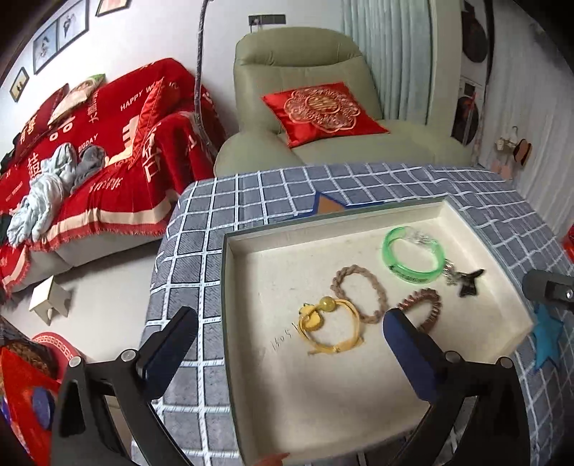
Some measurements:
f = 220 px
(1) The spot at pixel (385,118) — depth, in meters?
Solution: 1.061 meters
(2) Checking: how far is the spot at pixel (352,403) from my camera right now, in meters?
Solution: 0.130 meters
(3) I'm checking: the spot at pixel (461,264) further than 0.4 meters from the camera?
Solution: no
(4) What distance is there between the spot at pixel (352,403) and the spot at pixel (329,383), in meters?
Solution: 0.025 meters
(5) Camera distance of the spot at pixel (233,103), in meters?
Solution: 1.204 meters
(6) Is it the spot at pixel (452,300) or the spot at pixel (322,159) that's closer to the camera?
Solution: the spot at pixel (452,300)
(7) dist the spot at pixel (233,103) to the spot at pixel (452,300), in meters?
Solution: 1.524 meters
